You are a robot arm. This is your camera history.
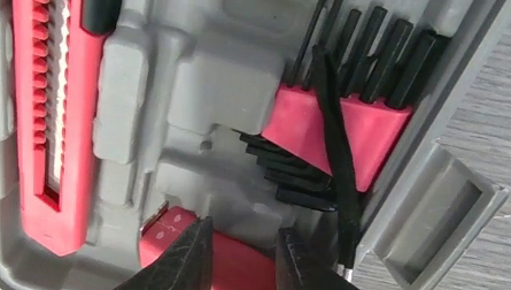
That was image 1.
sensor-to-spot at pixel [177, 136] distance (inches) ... 5.9
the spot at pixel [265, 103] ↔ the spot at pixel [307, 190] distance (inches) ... 1.2
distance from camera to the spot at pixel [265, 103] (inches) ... 5.2
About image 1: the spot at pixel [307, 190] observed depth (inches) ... 5.8
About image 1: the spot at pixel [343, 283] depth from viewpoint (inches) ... 3.7
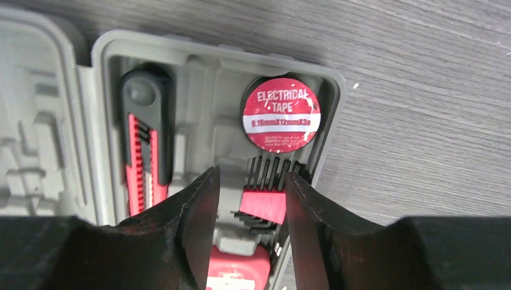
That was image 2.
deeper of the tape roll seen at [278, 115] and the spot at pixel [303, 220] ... tape roll seen at [278, 115]
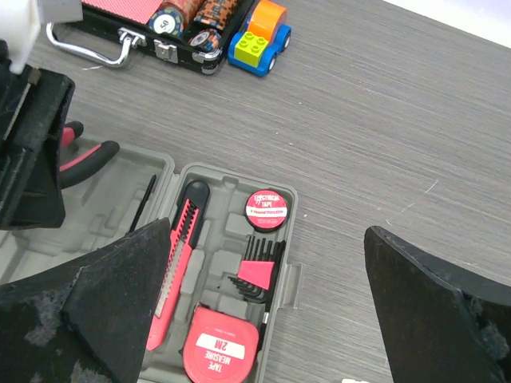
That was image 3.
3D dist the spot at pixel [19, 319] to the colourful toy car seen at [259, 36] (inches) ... 16.8
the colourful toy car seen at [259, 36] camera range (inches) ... 16.9
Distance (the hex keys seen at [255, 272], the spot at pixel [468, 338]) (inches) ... 10.3
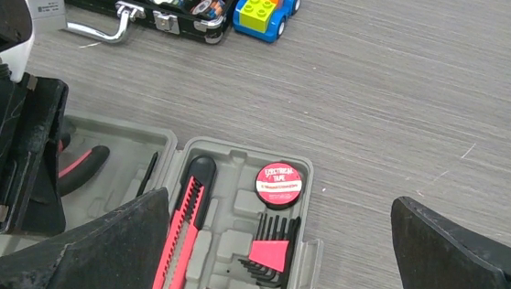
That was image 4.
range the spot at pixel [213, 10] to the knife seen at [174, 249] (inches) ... 10.5
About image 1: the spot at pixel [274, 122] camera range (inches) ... 5.4
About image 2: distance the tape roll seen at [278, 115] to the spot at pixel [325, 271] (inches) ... 3.5
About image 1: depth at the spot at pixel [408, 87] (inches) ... 5.0
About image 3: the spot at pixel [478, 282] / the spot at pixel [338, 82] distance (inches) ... 16.5
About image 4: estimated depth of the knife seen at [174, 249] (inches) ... 13.1
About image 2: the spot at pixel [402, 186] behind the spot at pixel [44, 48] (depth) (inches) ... 2.2
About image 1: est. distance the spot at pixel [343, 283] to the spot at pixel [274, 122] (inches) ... 2.1
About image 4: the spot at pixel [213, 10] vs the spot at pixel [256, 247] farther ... spot at pixel [213, 10]
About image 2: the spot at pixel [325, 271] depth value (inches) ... 2.4
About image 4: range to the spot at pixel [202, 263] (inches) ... 12.9
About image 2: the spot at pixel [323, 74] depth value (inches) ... 5.1
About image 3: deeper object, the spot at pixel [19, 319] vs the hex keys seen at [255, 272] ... hex keys seen at [255, 272]
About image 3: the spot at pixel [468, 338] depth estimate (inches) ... 2.7
